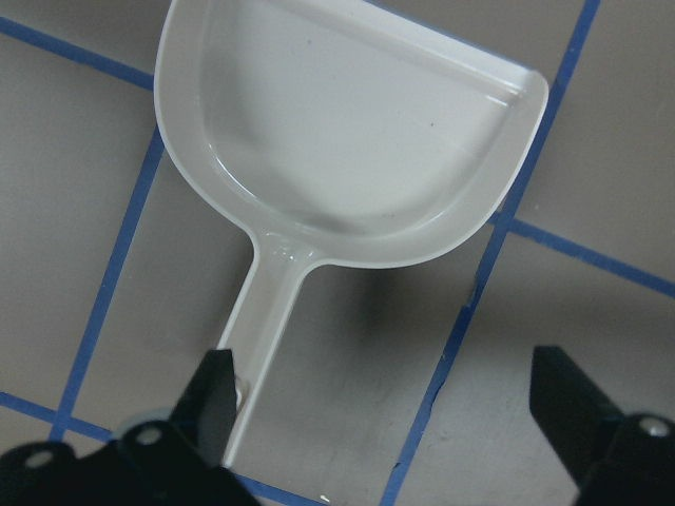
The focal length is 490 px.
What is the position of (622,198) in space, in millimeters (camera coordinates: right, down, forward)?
(198, -38, 344)

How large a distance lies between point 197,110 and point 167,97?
0.070 feet

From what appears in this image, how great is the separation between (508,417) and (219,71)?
0.304 metres

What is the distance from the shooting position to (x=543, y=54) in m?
0.339

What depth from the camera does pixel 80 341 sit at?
33.2 centimetres

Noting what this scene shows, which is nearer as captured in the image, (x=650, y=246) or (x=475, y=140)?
(x=475, y=140)

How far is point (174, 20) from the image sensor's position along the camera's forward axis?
290 millimetres

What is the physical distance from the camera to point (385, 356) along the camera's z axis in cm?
33.9

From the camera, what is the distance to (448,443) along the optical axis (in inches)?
13.41

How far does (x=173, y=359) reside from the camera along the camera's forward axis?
0.334 metres

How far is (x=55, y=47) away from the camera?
0.327m

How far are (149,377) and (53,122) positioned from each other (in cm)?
18.5

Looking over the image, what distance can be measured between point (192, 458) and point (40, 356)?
0.976 ft

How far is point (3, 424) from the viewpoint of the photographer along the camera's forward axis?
32.9cm

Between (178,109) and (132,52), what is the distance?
68 millimetres

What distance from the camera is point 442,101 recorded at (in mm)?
321

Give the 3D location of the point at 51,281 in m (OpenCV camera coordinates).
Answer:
(-0.198, 0.021, 0.332)

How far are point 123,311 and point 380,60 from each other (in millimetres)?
240

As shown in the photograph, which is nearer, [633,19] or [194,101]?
[194,101]

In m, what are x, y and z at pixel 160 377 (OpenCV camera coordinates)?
(-0.124, 0.087, 0.334)

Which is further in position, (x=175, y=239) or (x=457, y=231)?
(x=175, y=239)
